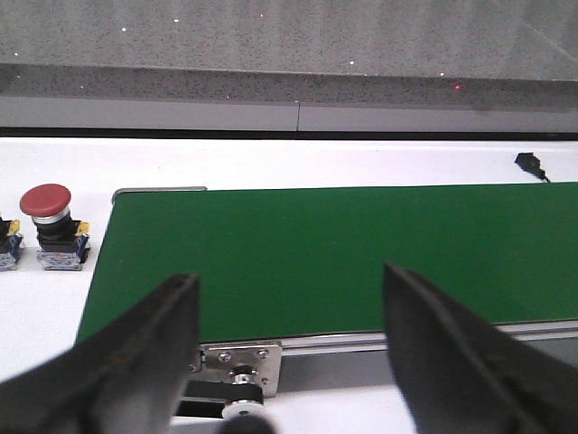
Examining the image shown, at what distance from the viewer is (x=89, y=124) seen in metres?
0.565

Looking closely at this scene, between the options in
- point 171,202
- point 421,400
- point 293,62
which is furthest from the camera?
point 293,62

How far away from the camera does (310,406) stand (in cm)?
32.3

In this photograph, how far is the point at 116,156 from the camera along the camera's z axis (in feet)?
1.773

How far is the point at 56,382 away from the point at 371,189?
1.195 feet

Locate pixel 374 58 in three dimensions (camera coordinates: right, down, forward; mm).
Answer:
(108, -178, 570)

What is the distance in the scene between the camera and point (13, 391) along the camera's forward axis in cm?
6.5

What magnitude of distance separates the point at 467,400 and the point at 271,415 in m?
0.271

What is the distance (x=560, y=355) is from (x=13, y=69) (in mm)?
606

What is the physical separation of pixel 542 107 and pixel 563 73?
0.152ft

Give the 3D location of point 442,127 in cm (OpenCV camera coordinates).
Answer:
(21.0, -9.6, 61.0)

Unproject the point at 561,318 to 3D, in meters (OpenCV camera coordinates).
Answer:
(0.190, 0.085, 0.313)

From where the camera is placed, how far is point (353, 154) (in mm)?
575

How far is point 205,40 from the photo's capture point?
1.915 feet

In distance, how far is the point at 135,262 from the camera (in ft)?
1.084

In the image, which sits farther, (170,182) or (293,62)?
(293,62)

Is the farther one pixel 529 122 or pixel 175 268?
pixel 529 122

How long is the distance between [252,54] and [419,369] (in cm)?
51.6

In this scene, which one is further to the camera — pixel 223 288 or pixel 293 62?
pixel 293 62

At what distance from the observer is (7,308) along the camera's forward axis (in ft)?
1.223

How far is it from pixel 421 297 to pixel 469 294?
0.832 feet

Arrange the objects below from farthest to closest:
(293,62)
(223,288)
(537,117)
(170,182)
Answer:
(537,117), (293,62), (170,182), (223,288)

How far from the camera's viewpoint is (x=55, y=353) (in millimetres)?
345
